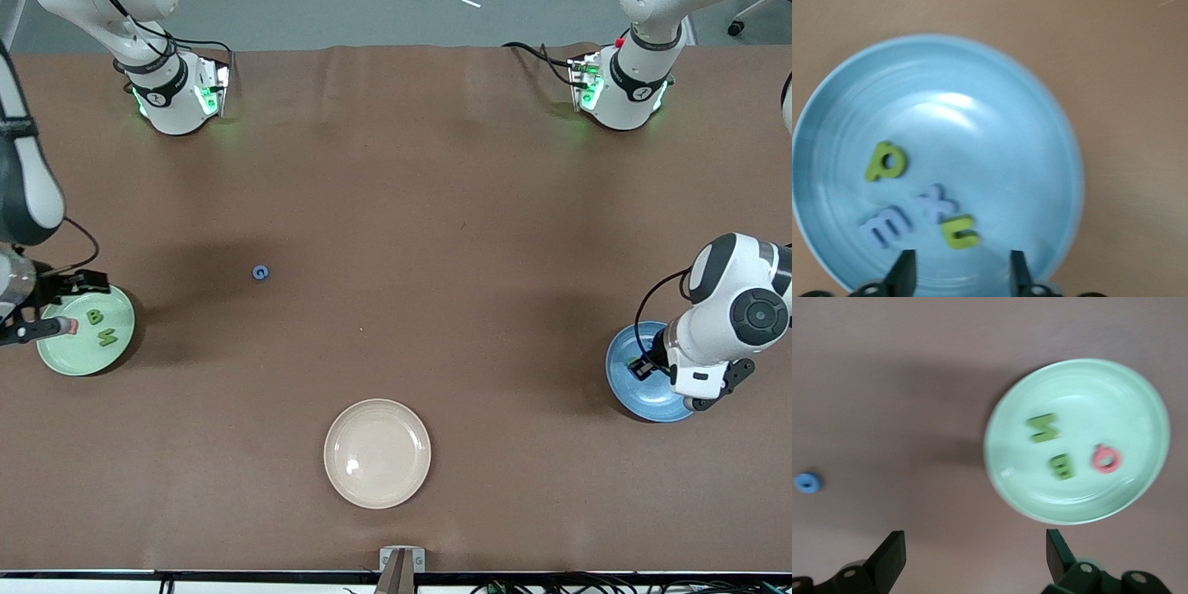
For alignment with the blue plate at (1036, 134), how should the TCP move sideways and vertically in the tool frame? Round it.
5cm right / 8cm up.
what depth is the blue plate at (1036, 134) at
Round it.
19cm.
